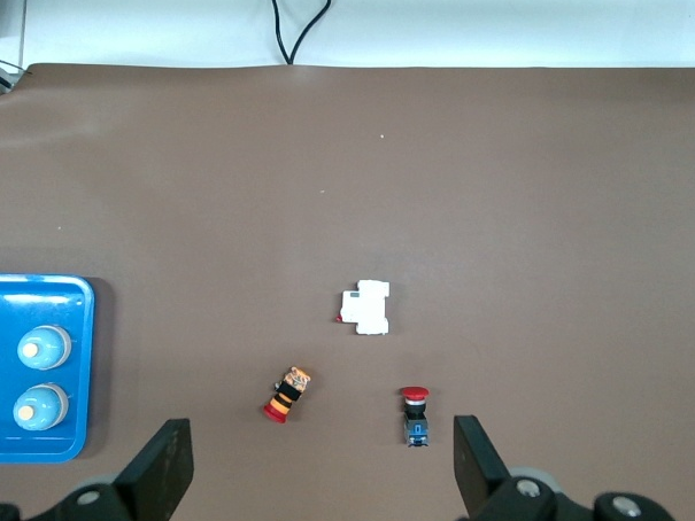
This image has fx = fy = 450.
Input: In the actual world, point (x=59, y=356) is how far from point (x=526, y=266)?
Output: 70.2cm
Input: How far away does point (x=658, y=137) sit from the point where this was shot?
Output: 70.2cm
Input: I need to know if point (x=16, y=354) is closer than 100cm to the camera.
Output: yep
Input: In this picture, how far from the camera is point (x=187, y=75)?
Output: 70.3cm
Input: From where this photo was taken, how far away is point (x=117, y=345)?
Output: 66.2cm
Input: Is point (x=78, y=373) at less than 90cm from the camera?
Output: yep
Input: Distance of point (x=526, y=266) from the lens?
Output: 68.0cm
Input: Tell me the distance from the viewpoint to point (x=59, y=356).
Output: 63.4cm
